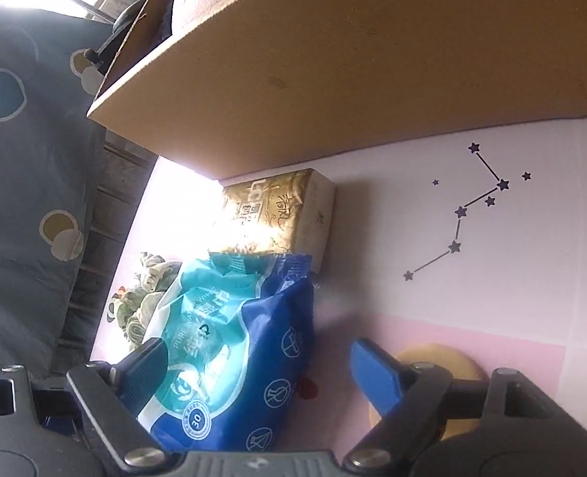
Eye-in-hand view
Prompt: which is nearer, the spot at <128, 159> or the spot at <543, 140>
[A] the spot at <128, 159>
[B] the spot at <543, 140>
Response: [B] the spot at <543, 140>

Prompt: How far is it from the spot at <397, 404> over to the spot at <67, 114>?
[A] 317.2 centimetres
[B] 144.4 centimetres
Response: [B] 144.4 centimetres

Prompt: Which has the larger depth value, the spot at <67, 114> or the spot at <325, 417>?
[A] the spot at <325, 417>
[B] the spot at <67, 114>
Response: [B] the spot at <67, 114>

Prompt: Checking: how far is the spot at <467, 120> from my camera right now?
[A] 59.4 centimetres
[B] 17.5 centimetres
[C] 26.3 centimetres
[D] 39.6 centimetres
Response: [B] 17.5 centimetres

Prompt: Which lies at a shorter distance from the camera: the spot at <205, 349> or the spot at <397, 404>?
[A] the spot at <397, 404>
[B] the spot at <205, 349>
Response: [A] the spot at <397, 404>

Prompt: Calculate the distance from the spot at <325, 417> to the spot at <543, 140>.
[A] 18.2 centimetres
[B] 54.0 centimetres
[C] 31.4 centimetres
Response: [A] 18.2 centimetres

